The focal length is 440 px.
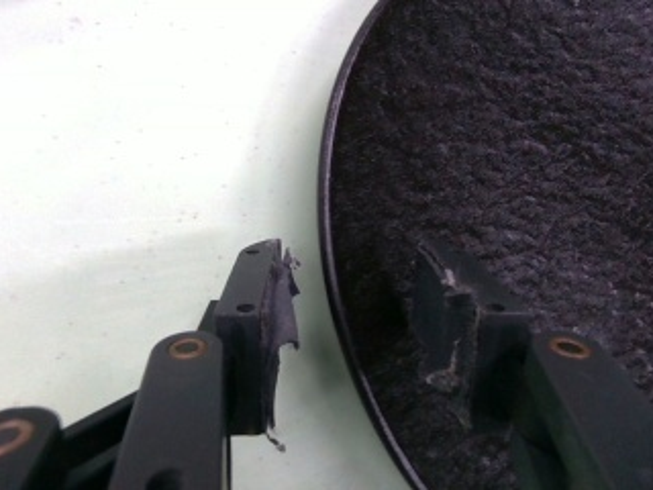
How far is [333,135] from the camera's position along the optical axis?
11.4 cm

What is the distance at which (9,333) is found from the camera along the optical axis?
0.102m

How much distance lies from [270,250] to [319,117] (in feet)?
0.193

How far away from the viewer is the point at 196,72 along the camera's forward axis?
12.8 cm

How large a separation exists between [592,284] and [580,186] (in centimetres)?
3.5

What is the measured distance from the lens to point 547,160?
0.502 feet

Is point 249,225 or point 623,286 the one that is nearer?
point 249,225

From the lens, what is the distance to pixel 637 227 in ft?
0.544

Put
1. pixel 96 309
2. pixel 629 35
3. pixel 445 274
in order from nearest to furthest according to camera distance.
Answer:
pixel 445 274
pixel 96 309
pixel 629 35

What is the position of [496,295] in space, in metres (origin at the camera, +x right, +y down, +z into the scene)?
(0.030, 0.009, 0.078)

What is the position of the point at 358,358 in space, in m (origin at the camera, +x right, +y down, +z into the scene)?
(0.007, 0.027, 0.104)

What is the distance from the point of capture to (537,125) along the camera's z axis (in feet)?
0.506

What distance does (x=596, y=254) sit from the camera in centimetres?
15.4

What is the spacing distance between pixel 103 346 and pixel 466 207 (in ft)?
0.350

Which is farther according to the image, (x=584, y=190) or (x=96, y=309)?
(x=584, y=190)

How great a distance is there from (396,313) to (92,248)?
0.079 m

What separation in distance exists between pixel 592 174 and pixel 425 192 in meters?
0.078

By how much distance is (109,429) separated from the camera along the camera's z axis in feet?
0.207

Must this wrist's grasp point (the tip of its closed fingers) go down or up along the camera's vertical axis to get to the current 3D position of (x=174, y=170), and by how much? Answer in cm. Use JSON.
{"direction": "up", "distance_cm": 2.7}

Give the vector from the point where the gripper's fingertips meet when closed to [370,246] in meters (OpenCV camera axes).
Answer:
(0.004, -0.006, 0.000)

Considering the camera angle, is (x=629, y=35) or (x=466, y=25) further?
(x=629, y=35)

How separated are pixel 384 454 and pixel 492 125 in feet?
0.344

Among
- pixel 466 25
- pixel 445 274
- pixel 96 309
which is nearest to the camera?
pixel 445 274

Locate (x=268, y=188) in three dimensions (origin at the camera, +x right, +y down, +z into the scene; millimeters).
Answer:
(-17, -16, 129)

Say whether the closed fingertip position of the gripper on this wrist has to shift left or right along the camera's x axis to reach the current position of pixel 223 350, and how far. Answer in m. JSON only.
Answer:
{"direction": "left", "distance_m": 0.024}

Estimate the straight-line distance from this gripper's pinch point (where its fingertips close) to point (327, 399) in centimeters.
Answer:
3.5

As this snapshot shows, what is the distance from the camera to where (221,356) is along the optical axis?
0.065 metres
